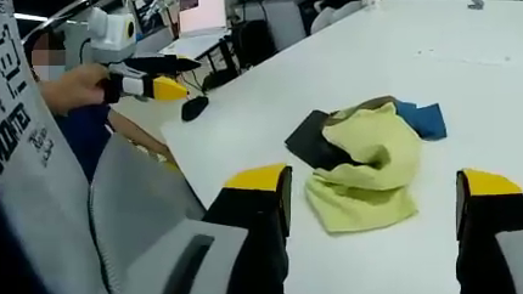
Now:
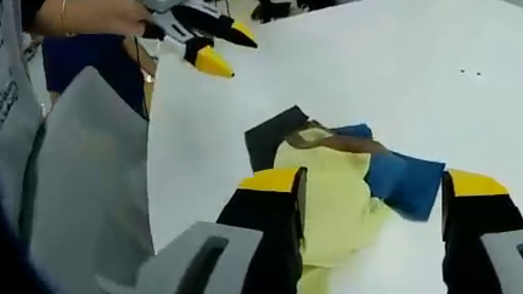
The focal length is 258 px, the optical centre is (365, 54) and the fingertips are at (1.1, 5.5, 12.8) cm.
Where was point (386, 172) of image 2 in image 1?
[405, 112]
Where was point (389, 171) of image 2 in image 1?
[407, 112]
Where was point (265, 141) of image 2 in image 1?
[304, 139]
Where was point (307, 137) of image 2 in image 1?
[340, 117]
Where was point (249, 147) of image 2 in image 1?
[293, 150]
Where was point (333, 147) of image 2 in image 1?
[367, 108]
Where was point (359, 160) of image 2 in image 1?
[386, 108]
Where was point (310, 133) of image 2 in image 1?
[341, 113]
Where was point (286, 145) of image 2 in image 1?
[327, 127]
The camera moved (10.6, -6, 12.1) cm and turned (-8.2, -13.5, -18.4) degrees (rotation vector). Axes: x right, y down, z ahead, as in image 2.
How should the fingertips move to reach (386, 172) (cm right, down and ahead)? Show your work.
In image 1: (405, 112)
Lens distortion: too large to triangulate
Depth ≈ 25.2 cm
Right of the camera ≈ 2.2 cm
Down from the camera ≈ 12.4 cm
Offset = (right, down, depth) - fingertips = (2.2, 12.4, 25.2) - (1.1, 5.5, 12.8) = (1.1, 6.9, 12.4) cm
Would closing now pinch that exact spot? no
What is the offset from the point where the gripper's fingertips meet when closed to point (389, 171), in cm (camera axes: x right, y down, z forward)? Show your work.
In image 1: (407, 112)
Lens distortion: too large to triangulate
Depth ≈ 25.7 cm
Right of the camera ≈ 2.6 cm
Down from the camera ≈ 12.6 cm
Offset = (right, down, depth) - fingertips = (2.6, 12.6, 25.7) - (1.1, 5.5, 12.8) = (1.5, 7.1, 12.9) cm
Would closing now pinch that exact spot? no
